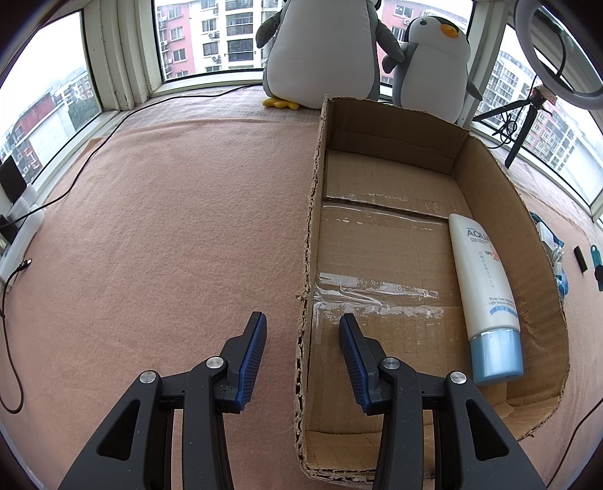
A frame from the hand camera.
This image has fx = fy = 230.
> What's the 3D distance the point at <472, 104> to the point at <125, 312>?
58.7 centimeters or so.
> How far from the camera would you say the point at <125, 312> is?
Looks like 12.6 centimeters.
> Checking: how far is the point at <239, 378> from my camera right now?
Close to 7.3 centimeters.
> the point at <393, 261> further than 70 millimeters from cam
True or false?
True
